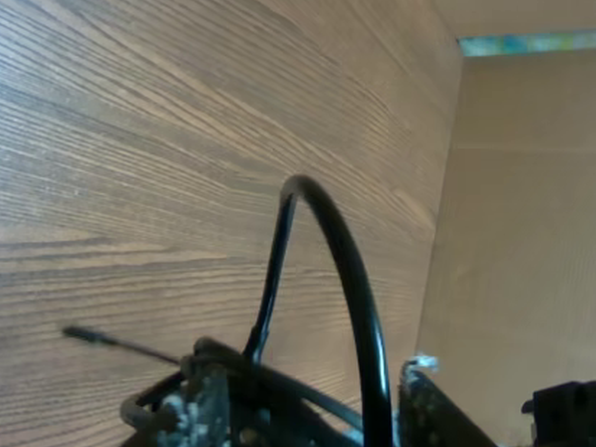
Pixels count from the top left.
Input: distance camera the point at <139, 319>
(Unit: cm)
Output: 43.2
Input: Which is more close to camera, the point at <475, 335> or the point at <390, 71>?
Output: point at <390, 71>
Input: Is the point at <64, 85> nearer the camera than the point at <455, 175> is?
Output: Yes.
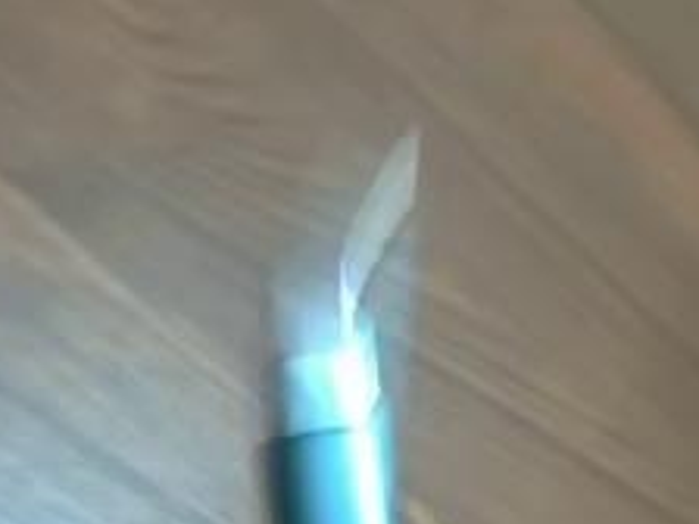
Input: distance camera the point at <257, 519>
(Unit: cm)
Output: 48.1
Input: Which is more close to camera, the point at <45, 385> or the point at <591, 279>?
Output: point at <45, 385>
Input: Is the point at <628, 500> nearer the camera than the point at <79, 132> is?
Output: No.
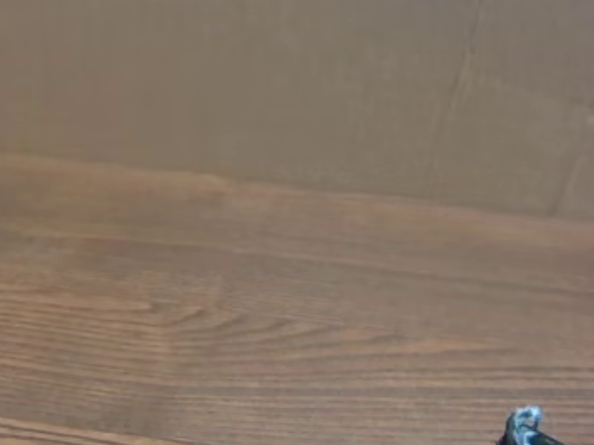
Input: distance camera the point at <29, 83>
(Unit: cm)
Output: 58.2
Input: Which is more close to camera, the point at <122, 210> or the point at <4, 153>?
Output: point at <122, 210>
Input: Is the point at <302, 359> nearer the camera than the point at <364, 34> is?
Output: Yes.
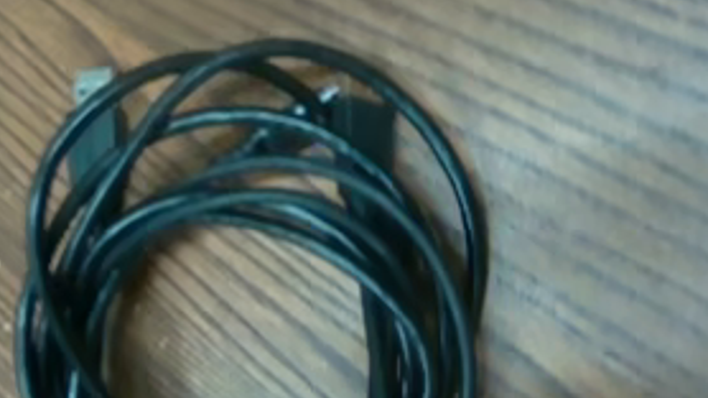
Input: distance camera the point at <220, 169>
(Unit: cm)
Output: 22.0
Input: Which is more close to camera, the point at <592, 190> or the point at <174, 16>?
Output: point at <592, 190>
